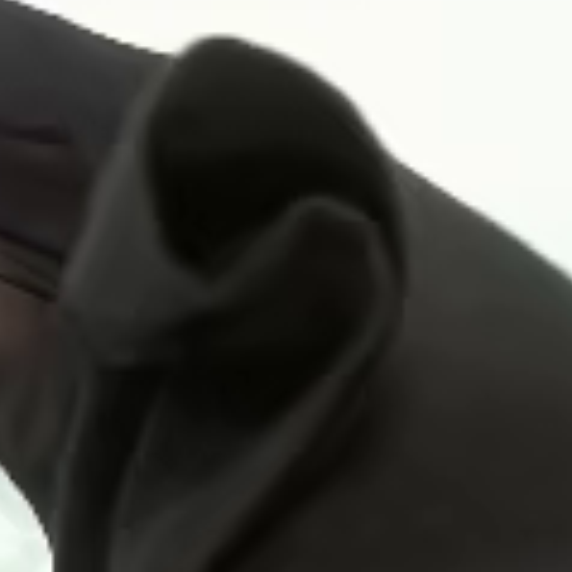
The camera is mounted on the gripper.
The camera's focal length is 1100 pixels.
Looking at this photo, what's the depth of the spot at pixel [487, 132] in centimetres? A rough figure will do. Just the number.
40

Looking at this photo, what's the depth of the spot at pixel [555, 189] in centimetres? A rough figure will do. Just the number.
39

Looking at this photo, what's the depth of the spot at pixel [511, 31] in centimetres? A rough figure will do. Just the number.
40

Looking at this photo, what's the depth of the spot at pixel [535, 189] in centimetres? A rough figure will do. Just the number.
39

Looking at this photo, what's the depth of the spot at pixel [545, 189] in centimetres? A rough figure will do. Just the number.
39

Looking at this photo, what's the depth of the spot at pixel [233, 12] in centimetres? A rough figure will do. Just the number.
45

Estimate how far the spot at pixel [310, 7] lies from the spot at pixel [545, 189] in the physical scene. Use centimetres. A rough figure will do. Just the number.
12

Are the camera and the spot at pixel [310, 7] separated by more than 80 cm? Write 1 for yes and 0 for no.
0

